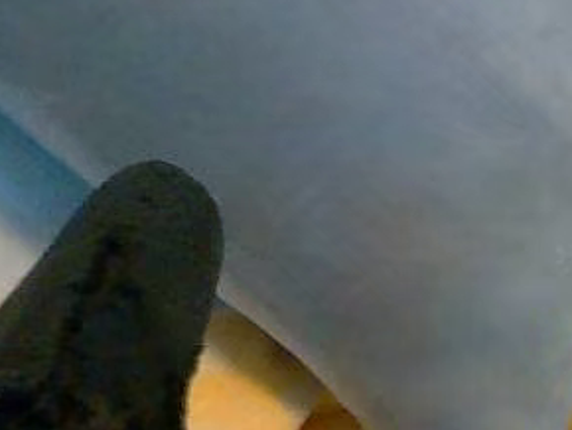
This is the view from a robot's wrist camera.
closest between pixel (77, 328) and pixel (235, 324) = Pixel (77, 328).
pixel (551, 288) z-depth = 0.20 m.
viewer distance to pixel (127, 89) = 0.22 m.
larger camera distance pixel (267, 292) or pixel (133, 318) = Pixel (267, 292).
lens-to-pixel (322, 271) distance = 0.21 m.
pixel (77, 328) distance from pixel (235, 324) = 0.20 m.
